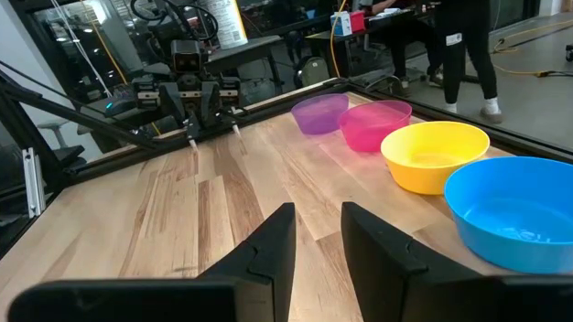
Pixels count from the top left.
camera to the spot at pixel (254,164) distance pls 55 centimetres
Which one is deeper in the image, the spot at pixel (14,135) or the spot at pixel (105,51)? the spot at pixel (105,51)
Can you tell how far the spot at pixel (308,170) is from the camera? 47 centimetres
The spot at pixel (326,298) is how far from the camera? 26 centimetres
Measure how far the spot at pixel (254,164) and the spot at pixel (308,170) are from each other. 12 centimetres
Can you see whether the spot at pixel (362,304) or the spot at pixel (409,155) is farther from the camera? the spot at pixel (409,155)
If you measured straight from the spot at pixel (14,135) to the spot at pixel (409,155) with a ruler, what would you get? 77 centimetres
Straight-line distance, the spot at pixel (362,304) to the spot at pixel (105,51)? 399 centimetres
